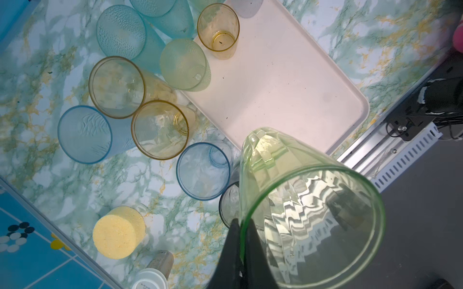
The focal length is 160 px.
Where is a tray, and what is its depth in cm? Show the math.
Pixel: (280, 86)
Endpoints: (223, 132), (318, 45)
Apparent size = √((318 - 223)² + (132 - 45)²) = 129 px
Physical size ≈ 27.0 cm
Depth = focal length · physical size / apparent size = 160 · 27.0 / 129 = 33.5 cm
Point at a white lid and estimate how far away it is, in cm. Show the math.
Pixel: (150, 279)
Endpoints: (135, 278), (165, 278)
Apparent size = 165 - 135 = 30 px
Physical size ≈ 6.0 cm
Depth = focal length · physical size / apparent size = 160 · 6.0 / 30 = 32.0 cm
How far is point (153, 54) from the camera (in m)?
0.277
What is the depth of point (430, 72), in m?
0.357
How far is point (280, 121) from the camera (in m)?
0.371
